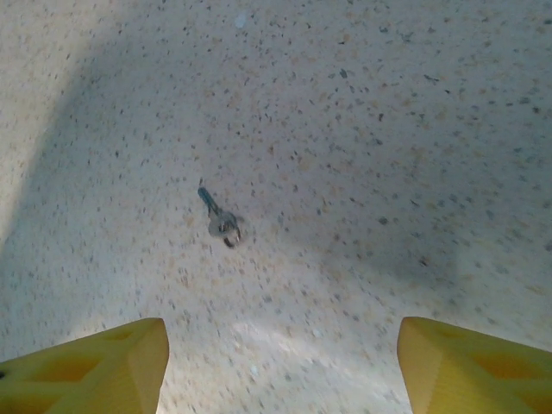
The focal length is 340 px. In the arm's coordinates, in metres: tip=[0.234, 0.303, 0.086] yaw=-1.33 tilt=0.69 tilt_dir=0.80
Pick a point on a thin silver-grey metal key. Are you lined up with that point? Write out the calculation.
Thin silver-grey metal key: pixel (222, 224)
Spot straight below the gripper: (344, 299)
Offset right in the image: about -0.066 m
Offset up in the image: about 0.038 m
Image right, in the arm's axes = (cos(yaw), sin(yaw)) = (cos(-1.33), sin(-1.33)) = (0.238, -0.971)
Image up, in the arm's axes = (-sin(yaw), cos(yaw)) = (0.971, 0.238)
Move = offset right * image right + offset up * image up = -0.066 * (0.238, -0.971) + 0.038 * (0.971, 0.238) = (0.021, 0.073) m
New position = tip + move = (0.234, 0.303) + (0.021, 0.073) = (0.255, 0.376) m
Distance to move = sqrt(0.021^2 + 0.073^2) = 0.076 m
Lined up (within 0.02 m)? 0.076 >= 0.02, so no
